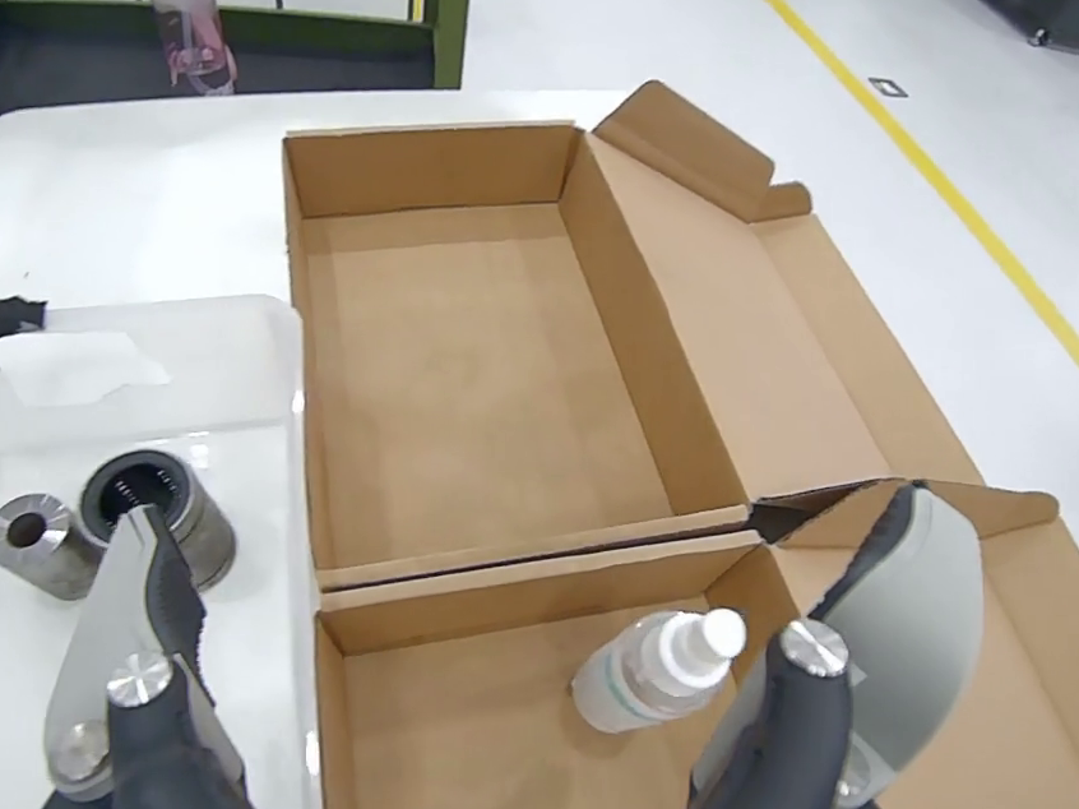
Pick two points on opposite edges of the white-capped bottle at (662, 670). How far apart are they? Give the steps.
Physical size ≈ 3.9 cm
Opposite edges: (640, 619), (682, 715)
Size in pixels = √((682 − 640)² + (715 − 619)²) = 105 px
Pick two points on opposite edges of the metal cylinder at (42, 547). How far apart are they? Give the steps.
Physical size ≈ 3.8 cm
Opposite edges: (24, 580), (66, 506)
Size in pixels = √((66 − 24)² + (580 − 506)²) = 85 px
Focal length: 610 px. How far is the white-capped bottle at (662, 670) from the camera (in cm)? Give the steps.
Distance = focal length × physical size / size in pixels = 610 × 3.9 / 105 = 22.7 cm
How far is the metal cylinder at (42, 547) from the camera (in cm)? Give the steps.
Distance = focal length × physical size / size in pixels = 610 × 3.8 / 85 = 27.3 cm
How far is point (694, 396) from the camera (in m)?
0.34
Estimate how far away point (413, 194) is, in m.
0.46
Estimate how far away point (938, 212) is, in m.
1.66
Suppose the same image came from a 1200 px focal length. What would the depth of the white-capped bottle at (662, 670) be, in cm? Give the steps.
Distance = focal length × physical size / size in pixels = 1200 × 3.9 / 105 = 44.6 cm
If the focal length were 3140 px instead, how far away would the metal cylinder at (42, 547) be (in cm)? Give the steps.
Distance = focal length × physical size / size in pixels = 3140 × 3.8 / 85 = 140.4 cm
